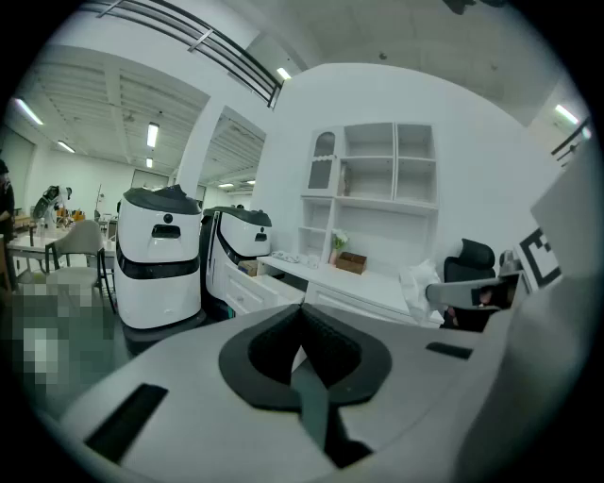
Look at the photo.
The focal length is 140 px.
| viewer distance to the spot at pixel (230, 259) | 110 cm |
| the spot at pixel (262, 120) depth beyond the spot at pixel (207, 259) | 54 cm |
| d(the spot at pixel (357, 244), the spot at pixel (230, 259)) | 105 cm |
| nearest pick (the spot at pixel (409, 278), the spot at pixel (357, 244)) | the spot at pixel (409, 278) |
